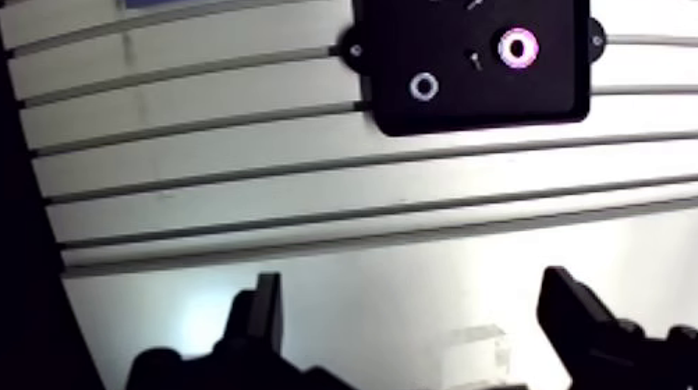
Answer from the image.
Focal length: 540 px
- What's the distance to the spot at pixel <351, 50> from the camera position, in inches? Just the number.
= 16.9
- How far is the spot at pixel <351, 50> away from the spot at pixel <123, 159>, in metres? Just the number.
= 0.226
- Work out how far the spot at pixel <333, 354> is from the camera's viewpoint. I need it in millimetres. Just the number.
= 540
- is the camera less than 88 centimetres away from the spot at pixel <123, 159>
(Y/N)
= Y.
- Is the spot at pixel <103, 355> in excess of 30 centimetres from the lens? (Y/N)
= Y.
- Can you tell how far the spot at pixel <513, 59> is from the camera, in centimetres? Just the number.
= 43.6
